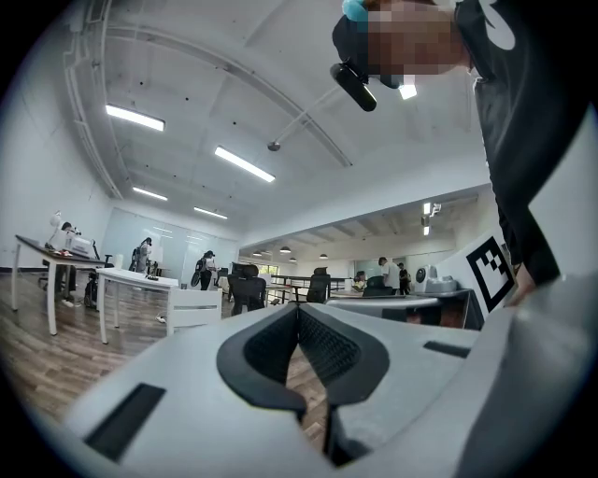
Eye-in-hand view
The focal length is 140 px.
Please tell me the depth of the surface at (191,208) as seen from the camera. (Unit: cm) 468.4
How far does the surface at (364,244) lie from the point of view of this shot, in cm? 645.0
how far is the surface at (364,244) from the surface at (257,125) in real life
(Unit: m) 6.353
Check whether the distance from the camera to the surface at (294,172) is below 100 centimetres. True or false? false
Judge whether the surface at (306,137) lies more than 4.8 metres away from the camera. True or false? false
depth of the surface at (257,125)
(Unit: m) 2.198
